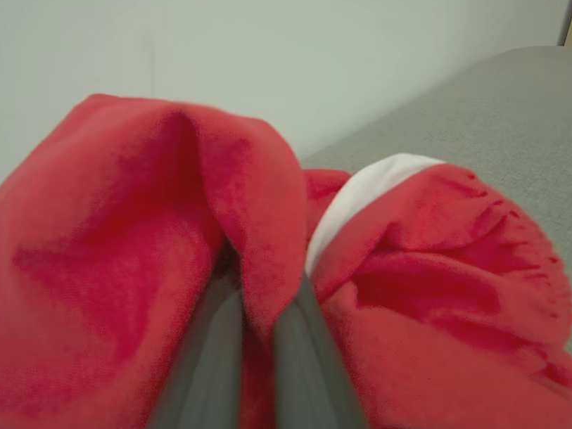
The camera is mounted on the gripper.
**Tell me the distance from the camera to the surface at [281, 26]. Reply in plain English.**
Roughly 32.7cm from the viewpoint.

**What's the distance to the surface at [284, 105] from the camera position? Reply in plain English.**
Looks like 38.4cm.

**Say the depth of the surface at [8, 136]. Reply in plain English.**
Approximately 21.6cm.

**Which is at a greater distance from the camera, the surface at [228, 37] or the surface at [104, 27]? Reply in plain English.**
The more distant is the surface at [228, 37].

